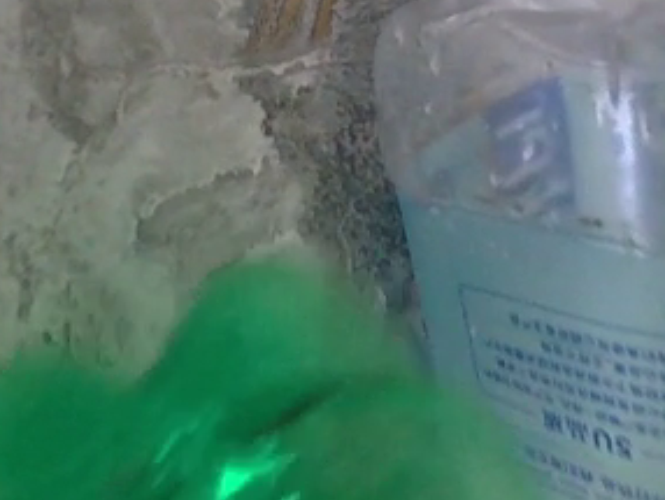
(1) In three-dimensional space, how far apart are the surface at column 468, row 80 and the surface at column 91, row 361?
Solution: 53 millimetres
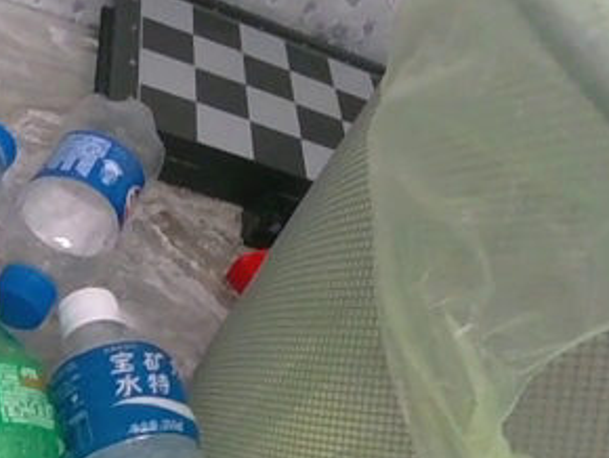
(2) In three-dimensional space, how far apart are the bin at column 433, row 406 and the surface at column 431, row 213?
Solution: 57 millimetres
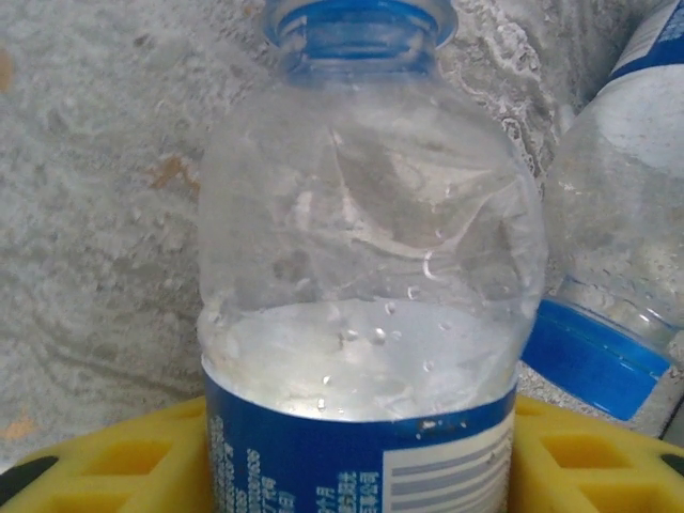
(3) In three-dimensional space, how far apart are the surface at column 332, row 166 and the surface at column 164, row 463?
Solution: 54 millimetres
